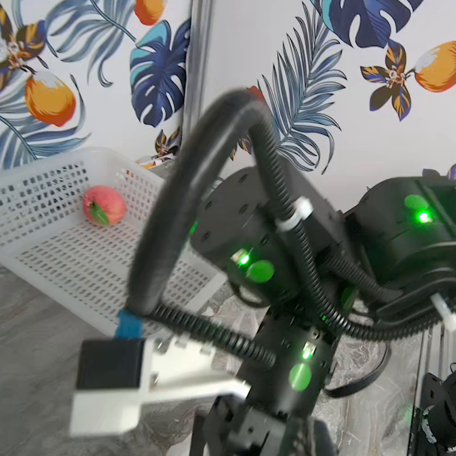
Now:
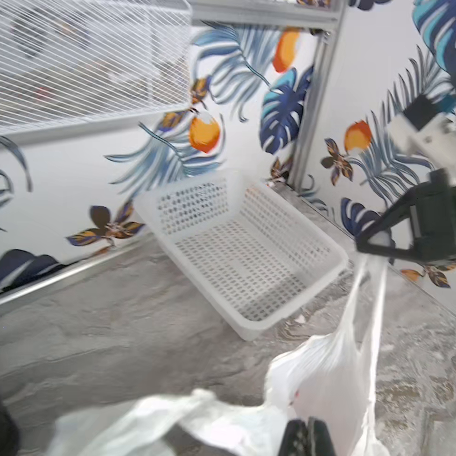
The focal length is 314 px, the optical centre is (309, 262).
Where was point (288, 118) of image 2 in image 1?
[167, 83]
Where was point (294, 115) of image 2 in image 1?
[175, 80]
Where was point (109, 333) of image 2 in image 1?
out of view
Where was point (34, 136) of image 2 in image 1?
out of view
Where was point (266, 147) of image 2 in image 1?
[144, 118]
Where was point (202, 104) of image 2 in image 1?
[38, 60]
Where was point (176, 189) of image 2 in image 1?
[19, 175]
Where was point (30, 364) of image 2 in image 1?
out of view
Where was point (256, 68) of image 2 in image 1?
[113, 17]
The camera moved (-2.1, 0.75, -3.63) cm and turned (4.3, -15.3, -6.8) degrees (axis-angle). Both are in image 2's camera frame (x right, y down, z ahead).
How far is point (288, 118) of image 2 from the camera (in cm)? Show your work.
In image 1: (167, 83)
Lens distortion: small, but non-square pixels can throw off triangulation
Estimated depth: about 80.0 cm
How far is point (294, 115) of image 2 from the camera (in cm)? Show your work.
In image 1: (175, 80)
Lens distortion: small, but non-square pixels can throw off triangulation
Estimated depth: about 81.5 cm
